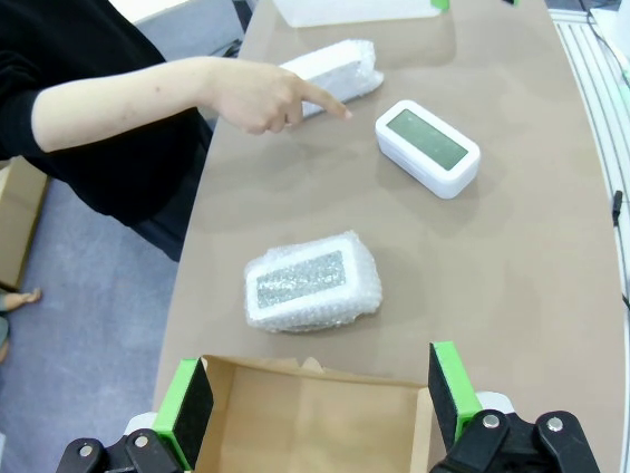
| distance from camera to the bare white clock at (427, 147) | 19.0 inches |
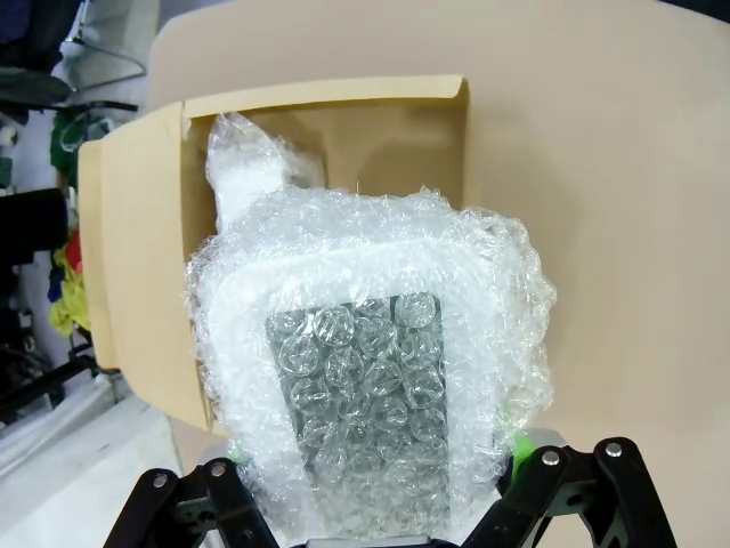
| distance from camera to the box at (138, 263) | 11.4 inches |
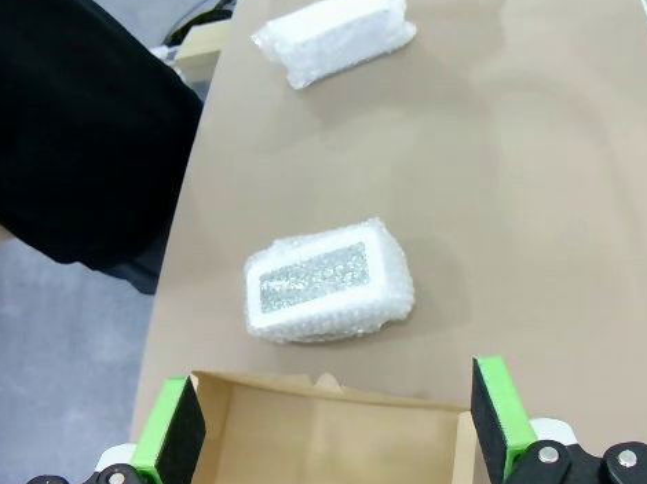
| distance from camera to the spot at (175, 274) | 22.2 inches |
